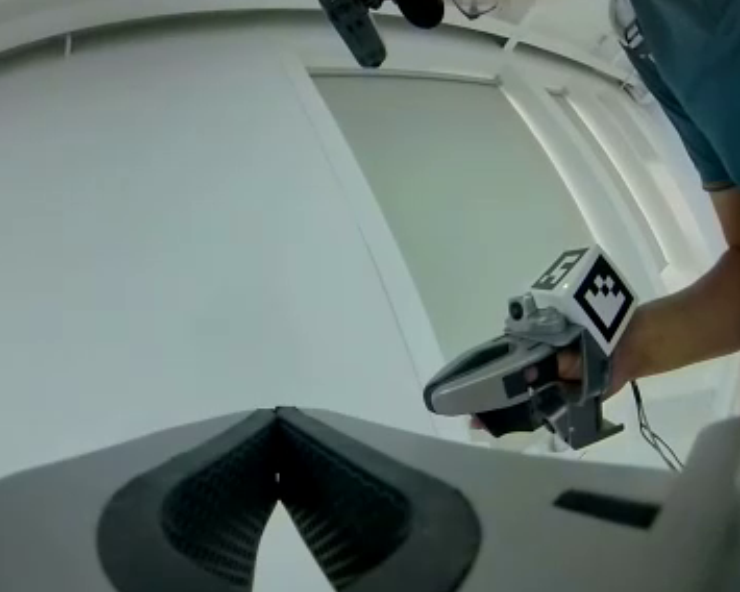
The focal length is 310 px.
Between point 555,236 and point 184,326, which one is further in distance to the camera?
point 555,236

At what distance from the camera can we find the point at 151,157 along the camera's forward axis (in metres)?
0.671

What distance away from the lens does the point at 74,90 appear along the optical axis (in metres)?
0.595

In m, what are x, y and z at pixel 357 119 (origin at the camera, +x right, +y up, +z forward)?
(-0.019, 0.747, 1.237)

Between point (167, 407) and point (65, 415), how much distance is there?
23.9 cm

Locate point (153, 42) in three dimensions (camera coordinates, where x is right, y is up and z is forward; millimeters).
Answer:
(-773, 987, 767)

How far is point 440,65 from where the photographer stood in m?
1.613

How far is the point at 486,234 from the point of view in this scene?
1328mm

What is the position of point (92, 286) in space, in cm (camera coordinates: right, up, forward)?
(-62.7, 0.0, 54.0)

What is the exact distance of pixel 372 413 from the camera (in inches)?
29.31

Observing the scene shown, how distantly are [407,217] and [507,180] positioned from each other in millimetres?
724

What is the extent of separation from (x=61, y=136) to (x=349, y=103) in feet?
3.811

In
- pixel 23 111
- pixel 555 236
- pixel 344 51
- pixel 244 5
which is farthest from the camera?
pixel 555 236

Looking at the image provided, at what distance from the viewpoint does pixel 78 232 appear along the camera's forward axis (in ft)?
1.783

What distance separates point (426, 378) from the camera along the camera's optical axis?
0.830 meters

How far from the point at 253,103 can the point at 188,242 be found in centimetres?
55.8

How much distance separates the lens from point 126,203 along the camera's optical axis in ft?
2.017

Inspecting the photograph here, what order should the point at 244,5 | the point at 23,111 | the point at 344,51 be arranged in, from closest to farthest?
1. the point at 23,111
2. the point at 244,5
3. the point at 344,51

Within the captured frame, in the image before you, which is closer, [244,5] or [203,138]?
[203,138]

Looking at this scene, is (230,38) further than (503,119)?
No

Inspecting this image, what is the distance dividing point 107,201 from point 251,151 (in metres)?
0.440

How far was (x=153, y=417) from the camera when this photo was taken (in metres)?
0.545

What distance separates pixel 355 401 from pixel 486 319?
2.135ft
